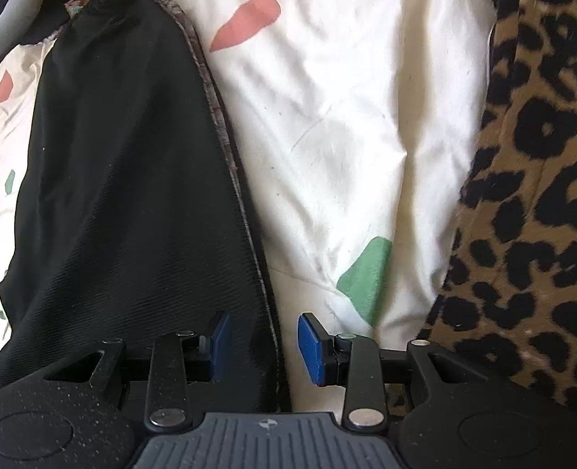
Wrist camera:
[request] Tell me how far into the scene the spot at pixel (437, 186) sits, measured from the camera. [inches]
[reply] 6.9 inches
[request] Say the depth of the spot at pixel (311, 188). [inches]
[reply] 8.0 inches
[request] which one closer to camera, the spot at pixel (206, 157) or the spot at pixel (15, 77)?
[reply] the spot at pixel (206, 157)
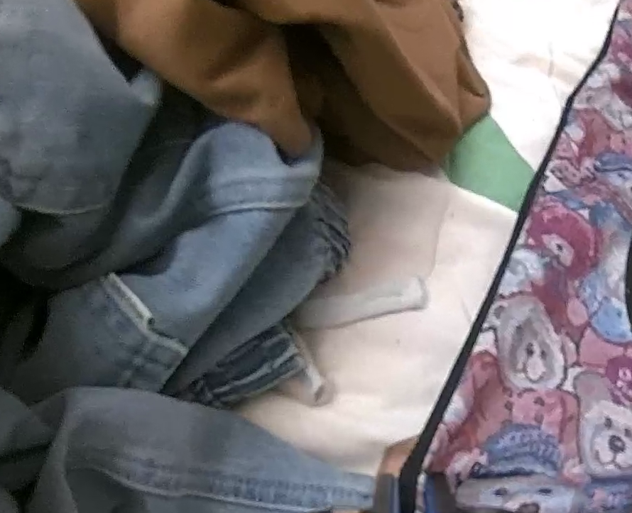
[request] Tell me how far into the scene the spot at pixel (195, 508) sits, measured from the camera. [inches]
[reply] 7.3 inches
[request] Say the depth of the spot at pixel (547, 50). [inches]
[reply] 12.4 inches
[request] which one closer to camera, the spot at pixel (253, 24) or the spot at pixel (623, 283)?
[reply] the spot at pixel (253, 24)
